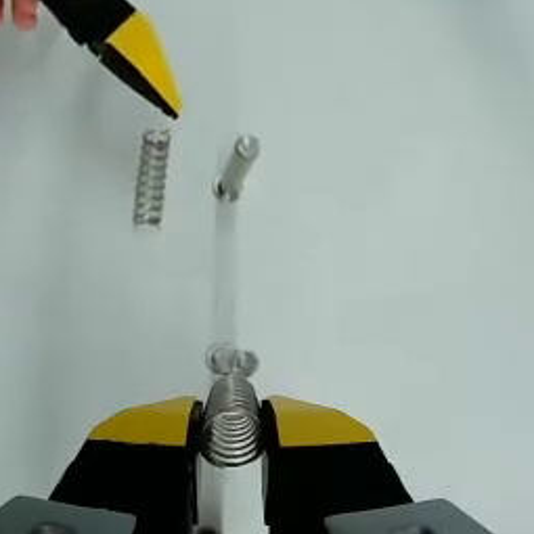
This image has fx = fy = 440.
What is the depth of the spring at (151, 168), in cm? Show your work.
Physical size: about 5.5 cm
Endpoints: (146, 224), (156, 130)
Size in the image = sqrt((156 - 146)^2 + (224 - 130)^2) = 95 px
Depth = focal length * physical size / size in the image = 440 * 5.5 / 95 = 25.5 cm
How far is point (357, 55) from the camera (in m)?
0.303
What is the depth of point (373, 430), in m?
0.218
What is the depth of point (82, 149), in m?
0.248
